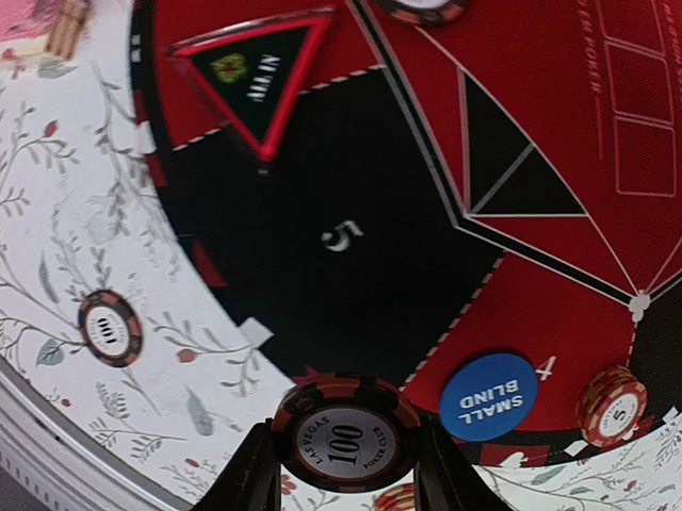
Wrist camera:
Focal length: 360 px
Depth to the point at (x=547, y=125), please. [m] ~0.128 m
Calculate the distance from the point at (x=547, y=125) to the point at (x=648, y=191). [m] ~0.067 m
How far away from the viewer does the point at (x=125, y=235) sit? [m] ~0.142 m
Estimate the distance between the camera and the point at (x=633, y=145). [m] ~0.127 m
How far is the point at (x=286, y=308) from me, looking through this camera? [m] ~0.144 m
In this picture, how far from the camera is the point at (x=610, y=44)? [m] ~0.118 m
